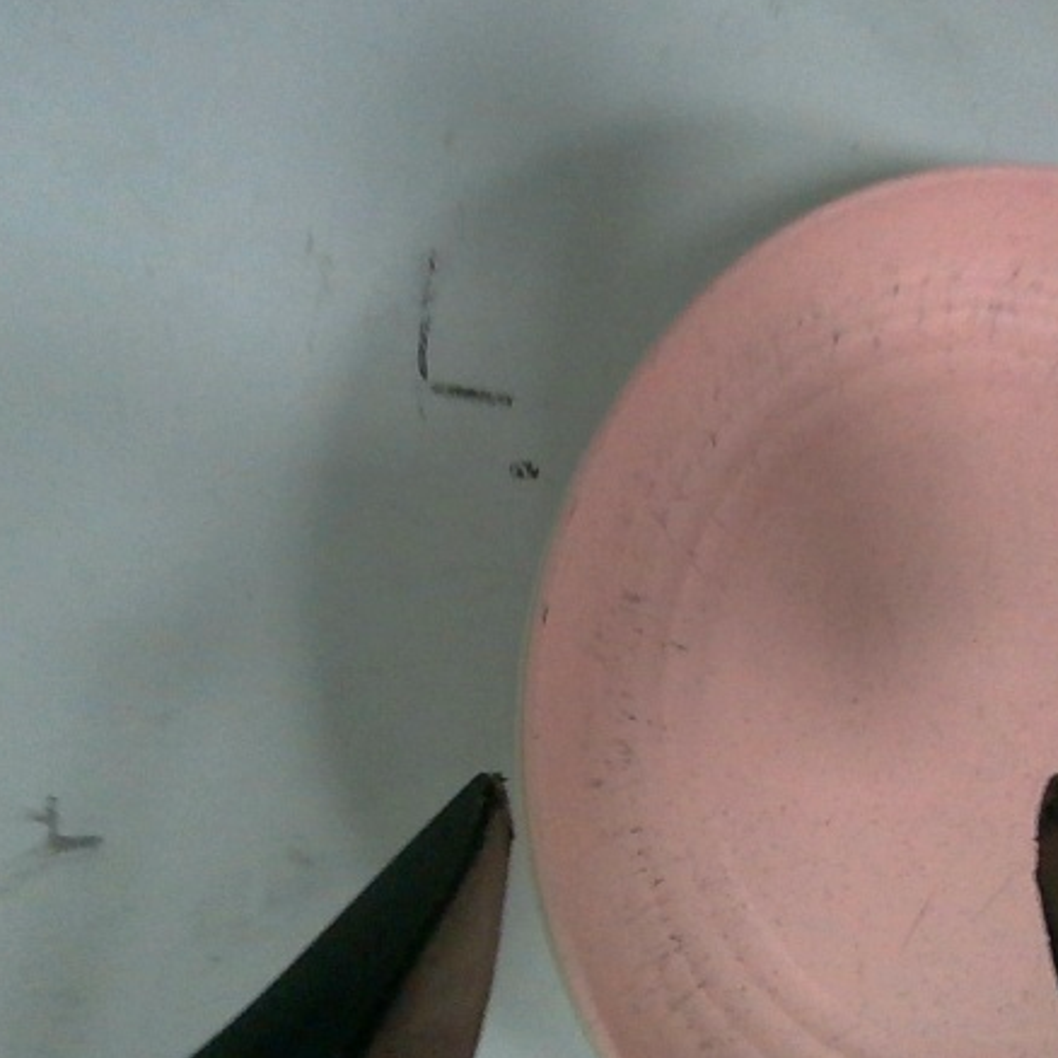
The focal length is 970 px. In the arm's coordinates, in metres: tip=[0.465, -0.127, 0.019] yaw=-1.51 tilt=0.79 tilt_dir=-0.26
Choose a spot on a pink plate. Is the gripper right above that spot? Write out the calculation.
Pink plate: at (981, 663)
Going straight down, the gripper lands at: (593, 781)
Error right in the image ≈ 0.090 m
Error up in the image ≈ 0.027 m
Image right, in the arm's axes = (cos(yaw), sin(yaw)) = (cos(-1.51), sin(-1.51)) = (0.061, -0.998)
Image up, in the arm's axes = (-sin(yaw), cos(yaw)) = (0.998, 0.061)
Move = error right × image right + error up × image up = 0.090 × (0.061, -0.998) + 0.027 × (0.998, 0.061) = (0.032, -0.088) m
Goal = tip + move = (0.465, -0.127) + (0.032, -0.088) = (0.497, -0.215) m
Distance to move = √(0.032² + (-0.088)²) = 0.094 m
Lined up (within 0.02 m)? 0.094 ≥ 0.02, so no
